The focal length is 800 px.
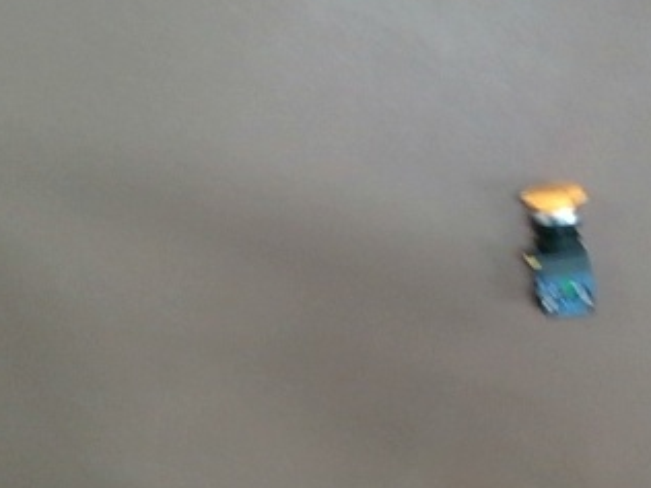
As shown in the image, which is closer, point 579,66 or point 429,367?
point 579,66

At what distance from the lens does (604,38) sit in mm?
487

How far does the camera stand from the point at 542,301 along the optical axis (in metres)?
0.501

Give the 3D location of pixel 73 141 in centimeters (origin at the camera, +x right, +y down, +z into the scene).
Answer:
(-16.1, -6.7, 53.0)

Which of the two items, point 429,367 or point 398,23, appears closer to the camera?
point 398,23

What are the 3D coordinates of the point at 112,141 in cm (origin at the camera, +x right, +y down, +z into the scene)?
(-13.6, -6.7, 52.8)

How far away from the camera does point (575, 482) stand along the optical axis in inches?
21.22

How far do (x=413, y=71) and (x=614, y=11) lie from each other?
0.133 metres

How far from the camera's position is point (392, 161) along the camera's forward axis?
513 mm

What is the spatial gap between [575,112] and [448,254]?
123 millimetres

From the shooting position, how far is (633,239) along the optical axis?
1.661 ft

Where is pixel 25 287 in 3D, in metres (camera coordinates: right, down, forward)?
(-0.197, 0.028, 0.550)

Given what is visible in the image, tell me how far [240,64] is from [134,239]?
134 mm

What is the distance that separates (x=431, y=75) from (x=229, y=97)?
0.424 feet

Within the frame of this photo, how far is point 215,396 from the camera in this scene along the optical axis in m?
0.552

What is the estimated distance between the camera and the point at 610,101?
0.493 meters

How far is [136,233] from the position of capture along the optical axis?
53.7 centimetres

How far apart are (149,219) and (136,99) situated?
7.7 centimetres

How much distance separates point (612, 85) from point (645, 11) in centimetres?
5.0

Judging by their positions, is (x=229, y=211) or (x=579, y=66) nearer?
(x=579, y=66)

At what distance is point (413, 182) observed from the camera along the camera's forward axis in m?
0.514
